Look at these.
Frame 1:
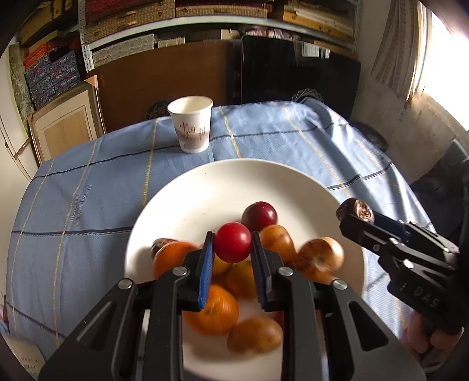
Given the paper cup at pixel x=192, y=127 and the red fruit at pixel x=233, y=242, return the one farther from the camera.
the paper cup
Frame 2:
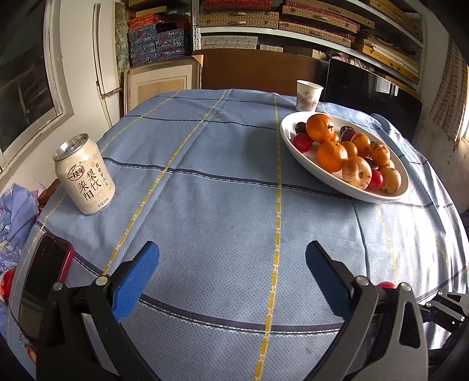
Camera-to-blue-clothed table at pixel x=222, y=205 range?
20.2 centimetres
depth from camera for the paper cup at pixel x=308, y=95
37.8 centimetres
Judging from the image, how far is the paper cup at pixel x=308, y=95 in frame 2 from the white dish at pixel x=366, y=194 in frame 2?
32.4 centimetres
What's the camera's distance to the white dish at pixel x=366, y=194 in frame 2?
17.1 centimetres
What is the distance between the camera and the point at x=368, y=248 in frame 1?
10.1 centimetres
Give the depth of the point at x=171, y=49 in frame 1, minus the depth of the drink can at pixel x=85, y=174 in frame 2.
57.1 centimetres
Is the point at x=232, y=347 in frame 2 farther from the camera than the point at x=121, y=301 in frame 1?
yes
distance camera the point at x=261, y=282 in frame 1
7.6 centimetres
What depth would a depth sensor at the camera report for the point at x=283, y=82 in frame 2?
104.0 centimetres
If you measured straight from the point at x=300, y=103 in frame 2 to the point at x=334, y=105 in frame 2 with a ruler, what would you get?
18.8 centimetres
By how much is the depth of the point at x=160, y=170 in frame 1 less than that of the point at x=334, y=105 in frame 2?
20.2 centimetres
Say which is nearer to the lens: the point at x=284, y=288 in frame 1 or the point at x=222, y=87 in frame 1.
the point at x=284, y=288 in frame 1
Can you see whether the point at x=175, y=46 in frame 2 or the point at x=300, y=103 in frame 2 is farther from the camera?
the point at x=175, y=46 in frame 2
